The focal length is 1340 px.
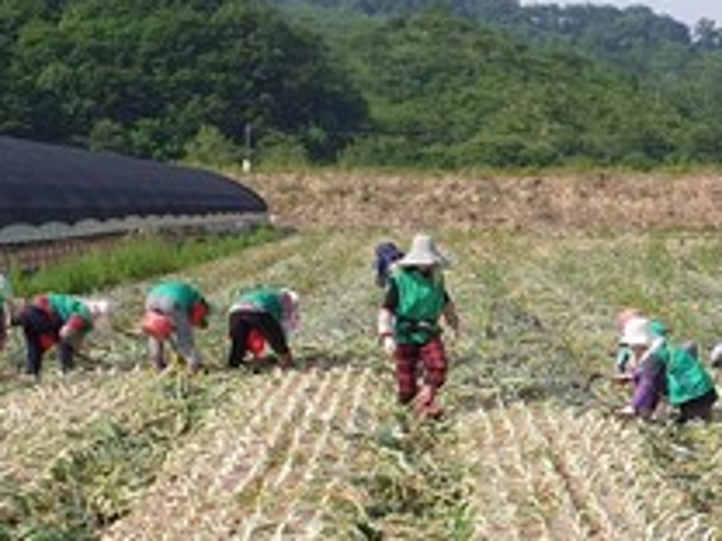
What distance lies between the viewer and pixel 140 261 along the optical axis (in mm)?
25314

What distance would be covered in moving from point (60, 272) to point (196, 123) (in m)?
56.2

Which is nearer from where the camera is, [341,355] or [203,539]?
[203,539]

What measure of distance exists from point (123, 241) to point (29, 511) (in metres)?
24.1

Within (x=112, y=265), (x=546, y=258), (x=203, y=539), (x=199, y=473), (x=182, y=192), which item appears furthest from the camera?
(x=182, y=192)

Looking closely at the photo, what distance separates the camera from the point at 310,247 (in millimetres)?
35858

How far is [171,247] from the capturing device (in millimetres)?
30844

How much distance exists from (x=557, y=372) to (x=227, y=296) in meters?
9.62

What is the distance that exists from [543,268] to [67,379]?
16050 millimetres

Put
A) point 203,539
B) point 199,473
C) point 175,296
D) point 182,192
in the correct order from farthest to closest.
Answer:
point 182,192 > point 175,296 > point 199,473 > point 203,539

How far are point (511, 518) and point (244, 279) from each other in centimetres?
1872

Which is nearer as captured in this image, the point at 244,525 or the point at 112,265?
the point at 244,525

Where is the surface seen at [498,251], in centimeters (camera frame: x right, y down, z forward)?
(346, -48, 3367)

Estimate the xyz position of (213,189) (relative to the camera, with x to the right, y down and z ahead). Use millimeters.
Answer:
(-4470, -2469, 42623)

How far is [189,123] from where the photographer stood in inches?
3030

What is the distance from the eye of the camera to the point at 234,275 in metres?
26.1

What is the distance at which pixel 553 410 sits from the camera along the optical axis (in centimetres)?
1010

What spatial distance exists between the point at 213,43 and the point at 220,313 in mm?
65825

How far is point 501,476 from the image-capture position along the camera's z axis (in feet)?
25.7

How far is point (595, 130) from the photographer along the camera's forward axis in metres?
79.4

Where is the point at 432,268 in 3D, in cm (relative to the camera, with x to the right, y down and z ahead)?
(53, -1, 989)

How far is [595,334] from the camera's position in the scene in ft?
51.4

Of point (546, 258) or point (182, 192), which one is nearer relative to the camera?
point (546, 258)
